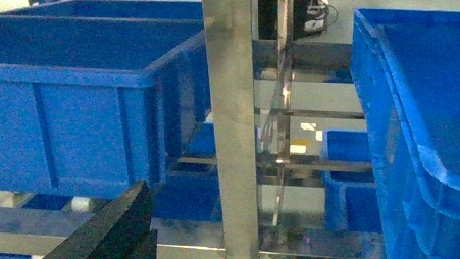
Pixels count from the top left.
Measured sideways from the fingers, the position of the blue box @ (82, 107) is 0.241 m left.
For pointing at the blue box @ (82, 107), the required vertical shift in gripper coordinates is down.
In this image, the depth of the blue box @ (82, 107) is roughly 0.471 m.
